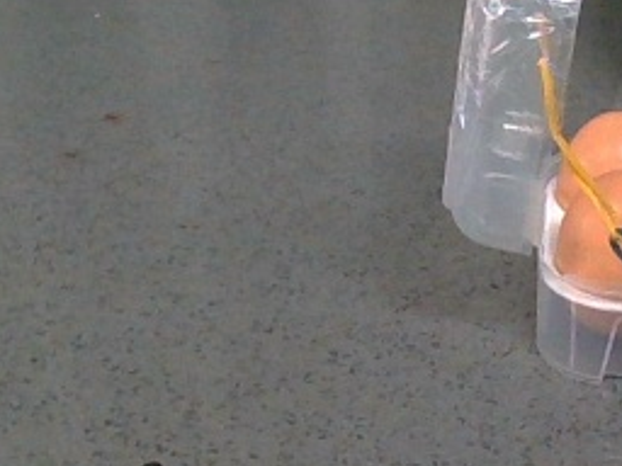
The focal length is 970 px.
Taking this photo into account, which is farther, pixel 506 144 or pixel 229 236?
pixel 229 236

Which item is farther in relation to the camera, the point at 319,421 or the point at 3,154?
the point at 3,154

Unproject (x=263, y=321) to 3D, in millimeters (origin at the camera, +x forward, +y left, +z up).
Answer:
(344, 16, -31)

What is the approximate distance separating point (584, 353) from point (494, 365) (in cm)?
3.1

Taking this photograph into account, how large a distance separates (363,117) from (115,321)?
7.98 inches

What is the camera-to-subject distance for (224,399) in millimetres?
307

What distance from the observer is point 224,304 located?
35.5 centimetres

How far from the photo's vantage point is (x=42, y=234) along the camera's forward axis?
410mm

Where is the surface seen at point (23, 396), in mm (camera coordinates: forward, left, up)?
(316, 87, -51)

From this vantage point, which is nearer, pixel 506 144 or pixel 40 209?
pixel 506 144

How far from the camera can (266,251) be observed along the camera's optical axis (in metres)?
0.388

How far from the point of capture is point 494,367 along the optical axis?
31.3 cm

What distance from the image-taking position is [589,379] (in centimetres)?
30.3

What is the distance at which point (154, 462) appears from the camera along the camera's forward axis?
0.935 ft

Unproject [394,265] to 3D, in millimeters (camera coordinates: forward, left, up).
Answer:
(373, -32, -13)

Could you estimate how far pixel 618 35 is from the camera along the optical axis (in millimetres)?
620

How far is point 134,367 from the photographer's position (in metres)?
0.326

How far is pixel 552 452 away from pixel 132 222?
21.0 cm

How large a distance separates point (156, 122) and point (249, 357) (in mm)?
211

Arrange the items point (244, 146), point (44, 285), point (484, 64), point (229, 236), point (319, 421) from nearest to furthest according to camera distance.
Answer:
1. point (484, 64)
2. point (319, 421)
3. point (44, 285)
4. point (229, 236)
5. point (244, 146)

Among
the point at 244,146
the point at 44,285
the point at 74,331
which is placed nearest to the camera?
the point at 74,331

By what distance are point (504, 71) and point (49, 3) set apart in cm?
50.4

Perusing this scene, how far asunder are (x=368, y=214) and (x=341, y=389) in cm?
11.8
